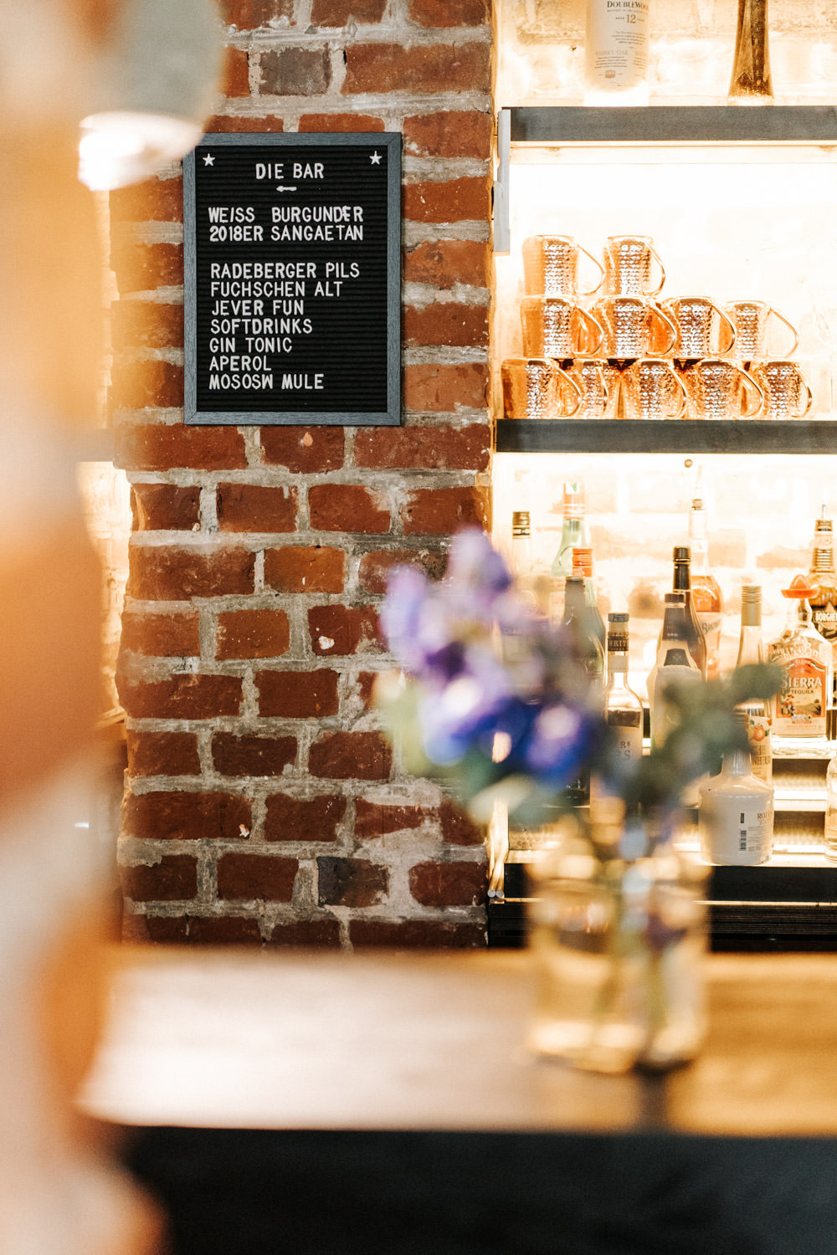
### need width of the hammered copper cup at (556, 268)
0.12 metres

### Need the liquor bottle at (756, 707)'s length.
0.29 metres

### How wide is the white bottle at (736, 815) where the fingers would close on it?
0.10 metres

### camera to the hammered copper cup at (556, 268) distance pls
2.46 metres

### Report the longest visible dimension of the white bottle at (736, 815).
0.21 metres

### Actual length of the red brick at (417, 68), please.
0.20 metres

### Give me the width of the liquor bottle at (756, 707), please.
0.07 metres

